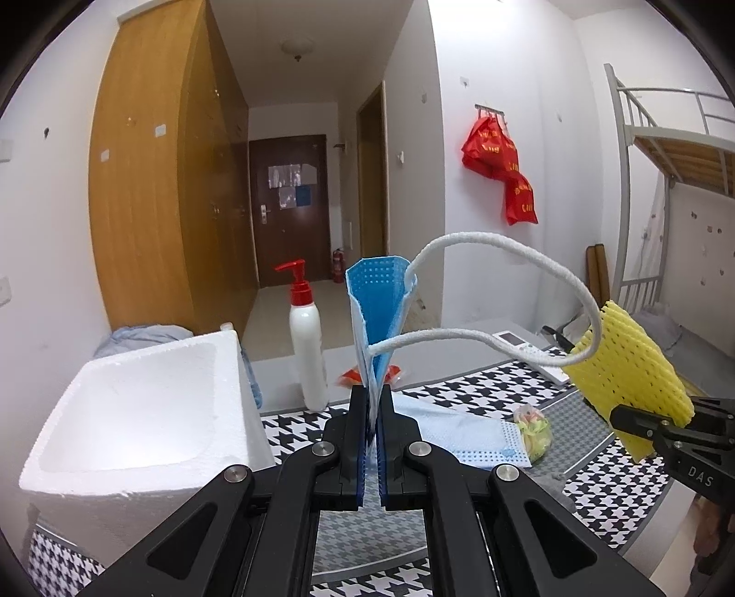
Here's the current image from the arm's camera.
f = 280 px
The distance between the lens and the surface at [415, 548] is 0.2 metres.
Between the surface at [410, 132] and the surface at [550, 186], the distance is 0.9 metres.
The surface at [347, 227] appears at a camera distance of 3.3 metres.
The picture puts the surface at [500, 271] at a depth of 1.5 metres.
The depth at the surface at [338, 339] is 2.2 metres.
